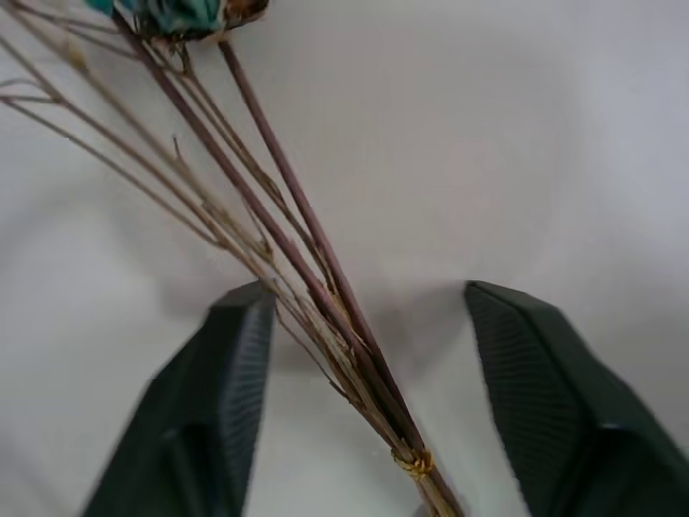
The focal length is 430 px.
The thin stems near (x=323, y=292) sit 9.6 centimeters from the camera.
The camera's distance to point (x=589, y=89) comes out to 9.2 centimeters.
Relative to the camera, point (x=410, y=285) sits at a depth of 10.5 centimeters.
Point (x=329, y=256) sits 9.9 centimeters from the camera.
The camera's distance to point (x=371, y=29) comes out to 9.2 centimeters.
The estimated depth of point (x=459, y=260) from the camera is 10.3 centimeters.
